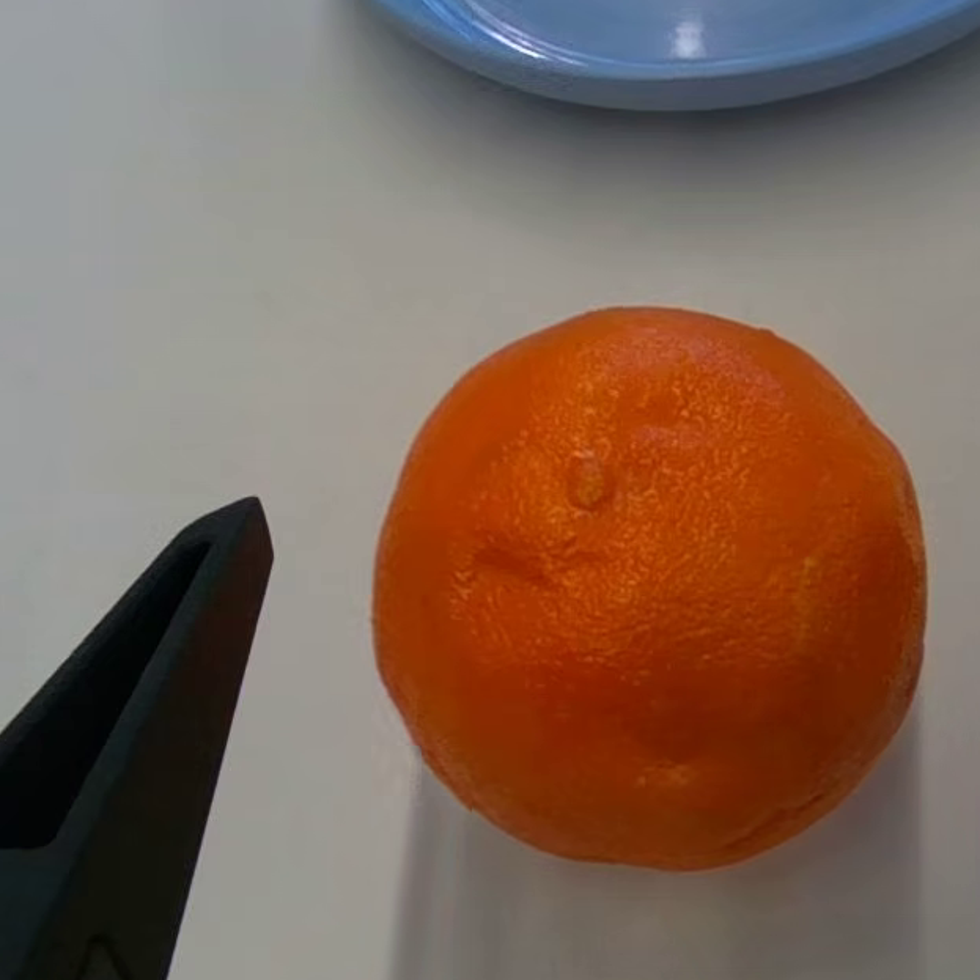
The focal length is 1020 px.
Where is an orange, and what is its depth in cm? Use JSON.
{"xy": [653, 606], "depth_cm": 10.7}
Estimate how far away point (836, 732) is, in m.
0.11
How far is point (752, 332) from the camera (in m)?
0.12
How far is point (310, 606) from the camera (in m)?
0.19
